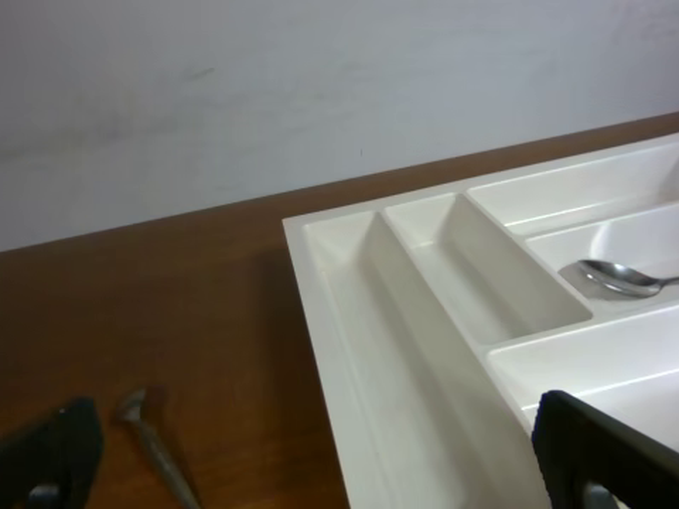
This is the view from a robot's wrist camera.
**Turn the photo upside down with a half-turn. Is the spoon at (610, 275) then to the left or right of the utensil at (129, 409)?
a: right
b: left**
b: left

**Which direction, left or right, would you tug the spoon at (610, 275) to get it nearer the middle of the image?
a: left
b: right**
a: left

**With the camera turning leftward, would whatever is at the centre of the current view leave the shot later or earlier than the utensil at (129, 409)?
a: later
b: earlier**
b: earlier

